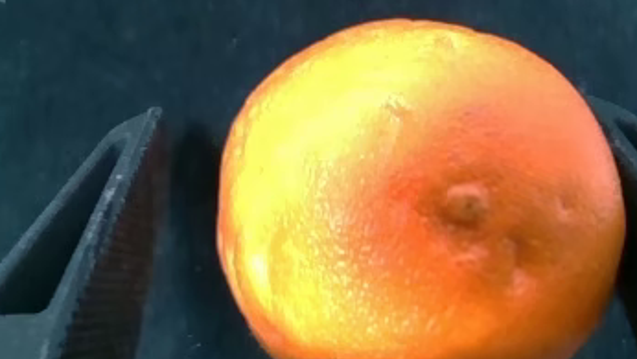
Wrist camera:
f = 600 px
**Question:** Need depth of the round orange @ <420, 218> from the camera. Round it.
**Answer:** 8 centimeters

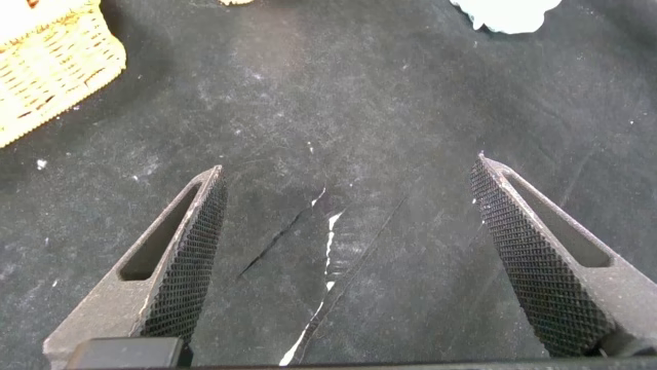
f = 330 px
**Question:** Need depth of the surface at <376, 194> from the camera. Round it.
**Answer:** 26 centimeters

